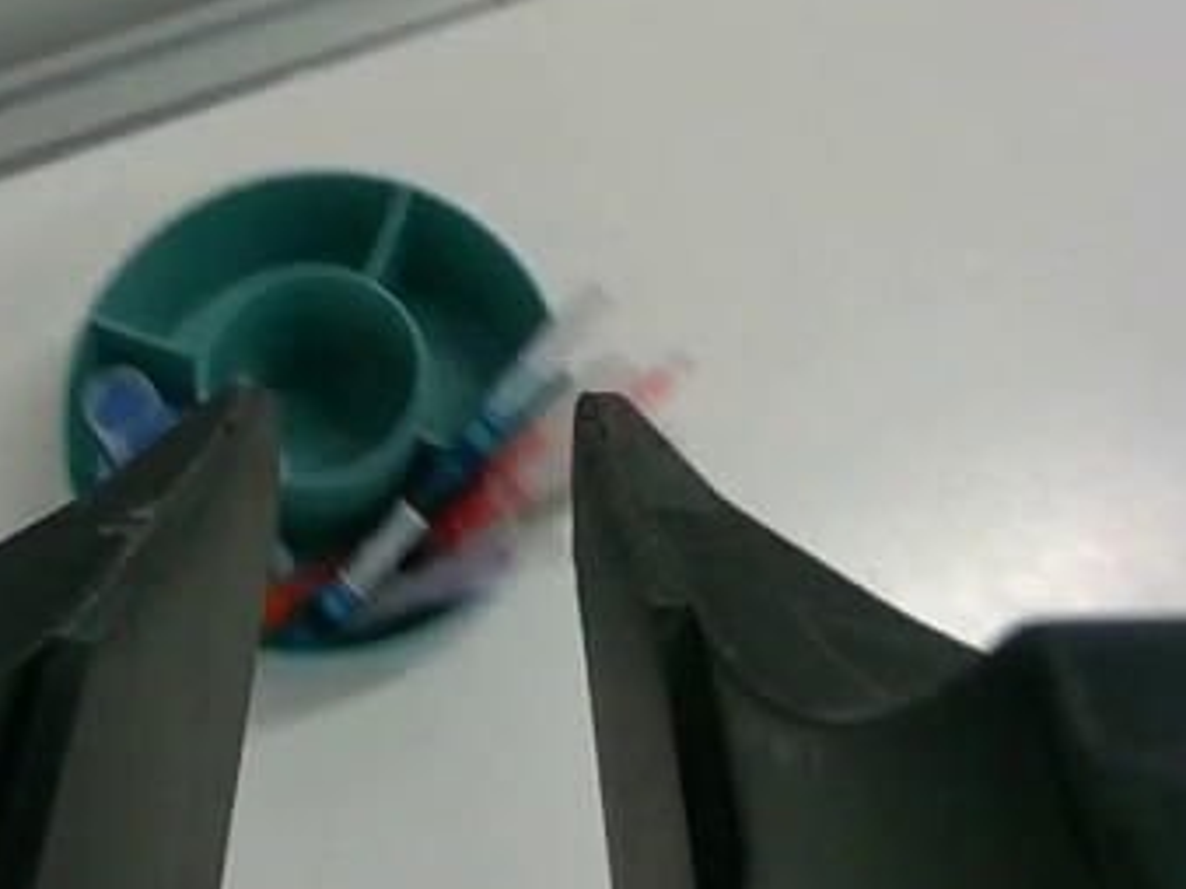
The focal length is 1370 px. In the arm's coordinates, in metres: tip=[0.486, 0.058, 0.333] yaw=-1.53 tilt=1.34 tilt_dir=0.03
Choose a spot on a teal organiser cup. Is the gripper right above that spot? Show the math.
Teal organiser cup: pixel (323, 327)
Spot straight below the gripper: (427, 760)
Gap right in the image ≈ -0.032 m
Gap up in the image ≈ 0.109 m
Image right, in the arm's axes = (cos(yaw), sin(yaw)) = (cos(-1.53), sin(-1.53)) = (0.041, -0.999)
Image up, in the arm's axes = (-sin(yaw), cos(yaw)) = (0.999, 0.041)
Move = gap right × image right + gap up × image up = -0.032 × (0.041, -0.999) + 0.109 × (0.999, 0.041) = (0.108, 0.036) m
Target = tip + move = (0.486, 0.058) + (0.108, 0.036) = (0.594, 0.094) m
Length of the move = √(0.108² + 0.036²) = 0.114 m
Lined up (within 0.02 m)? 0.114 ≥ 0.02, so no
